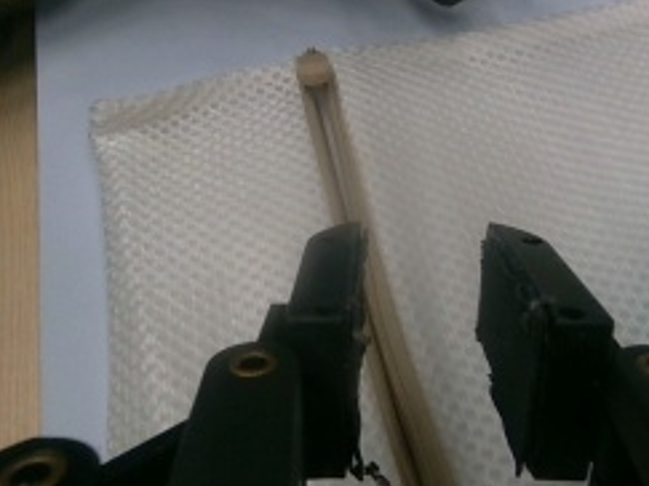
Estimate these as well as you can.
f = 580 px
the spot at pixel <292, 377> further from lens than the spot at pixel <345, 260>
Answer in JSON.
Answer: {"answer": false}
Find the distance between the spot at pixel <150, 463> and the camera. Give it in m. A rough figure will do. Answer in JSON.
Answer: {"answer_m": 0.07}
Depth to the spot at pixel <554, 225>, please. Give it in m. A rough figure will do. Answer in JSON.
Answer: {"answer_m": 0.17}
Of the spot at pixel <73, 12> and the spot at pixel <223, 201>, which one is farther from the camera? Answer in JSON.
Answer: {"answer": "spot at pixel <73, 12>"}
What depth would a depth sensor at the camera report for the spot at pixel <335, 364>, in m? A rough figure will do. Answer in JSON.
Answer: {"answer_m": 0.08}
